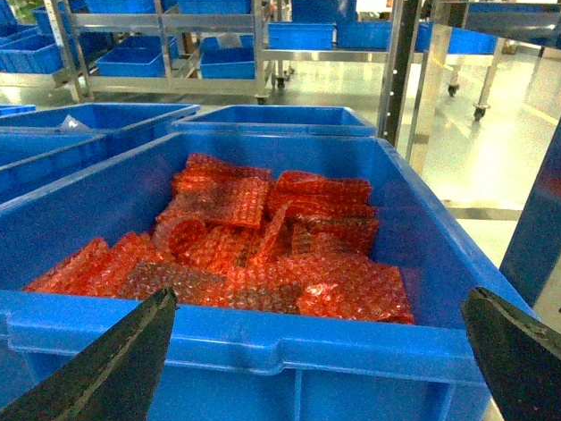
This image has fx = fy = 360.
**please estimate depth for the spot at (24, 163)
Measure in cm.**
42.0 cm

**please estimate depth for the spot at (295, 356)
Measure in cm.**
14.6 cm

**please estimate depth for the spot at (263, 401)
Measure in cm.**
16.9 cm

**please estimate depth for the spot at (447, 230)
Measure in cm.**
24.1 cm

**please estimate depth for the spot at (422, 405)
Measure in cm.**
15.9 cm

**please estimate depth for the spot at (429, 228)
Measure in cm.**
26.8 cm

